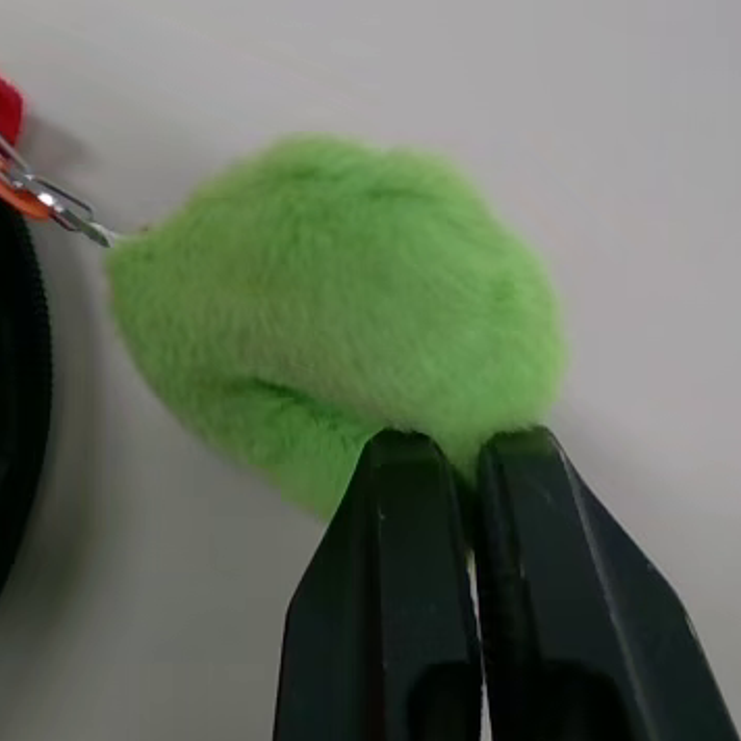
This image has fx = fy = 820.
**Question:** 1 in wide hole, the fuzzy green pompom pass or not
**Answer:** Nope.

